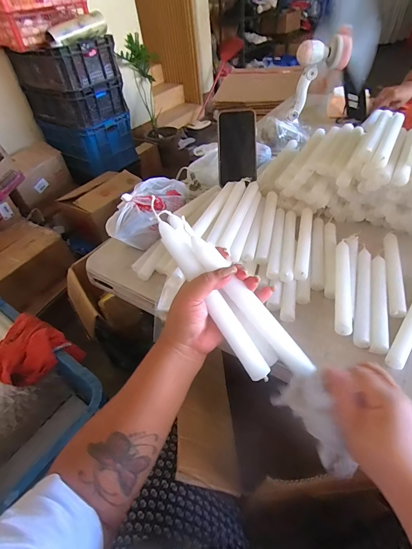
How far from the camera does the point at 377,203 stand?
0.549 meters

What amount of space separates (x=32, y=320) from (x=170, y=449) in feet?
1.463

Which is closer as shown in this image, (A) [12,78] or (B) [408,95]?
(B) [408,95]

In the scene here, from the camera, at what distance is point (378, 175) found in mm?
478

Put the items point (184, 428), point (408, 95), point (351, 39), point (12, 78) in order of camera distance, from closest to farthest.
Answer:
point (184, 428), point (351, 39), point (408, 95), point (12, 78)

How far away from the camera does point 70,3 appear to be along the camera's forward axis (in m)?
1.776

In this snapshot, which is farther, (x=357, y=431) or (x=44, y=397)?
(x=44, y=397)

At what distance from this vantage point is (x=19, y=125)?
7.306ft

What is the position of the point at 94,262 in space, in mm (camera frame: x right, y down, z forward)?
(-233, -25, 626)

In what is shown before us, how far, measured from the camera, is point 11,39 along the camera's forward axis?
1.617 metres

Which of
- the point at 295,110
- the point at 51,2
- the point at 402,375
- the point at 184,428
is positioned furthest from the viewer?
the point at 51,2

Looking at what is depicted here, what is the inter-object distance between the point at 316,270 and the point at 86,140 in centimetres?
180.1

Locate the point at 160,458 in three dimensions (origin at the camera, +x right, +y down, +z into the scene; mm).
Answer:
(-74, 300, 489)

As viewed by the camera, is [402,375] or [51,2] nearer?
[402,375]

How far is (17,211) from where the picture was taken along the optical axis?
1601 mm

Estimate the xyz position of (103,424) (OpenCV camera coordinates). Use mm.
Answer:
(-111, 161, 323)

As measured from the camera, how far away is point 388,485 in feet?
0.842

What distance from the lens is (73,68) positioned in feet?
5.284

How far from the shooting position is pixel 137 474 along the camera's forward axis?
314 millimetres

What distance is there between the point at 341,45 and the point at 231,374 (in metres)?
0.865

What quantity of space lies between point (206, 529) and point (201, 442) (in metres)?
0.115

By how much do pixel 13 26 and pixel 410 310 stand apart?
2.178 m

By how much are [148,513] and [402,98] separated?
53.66 inches
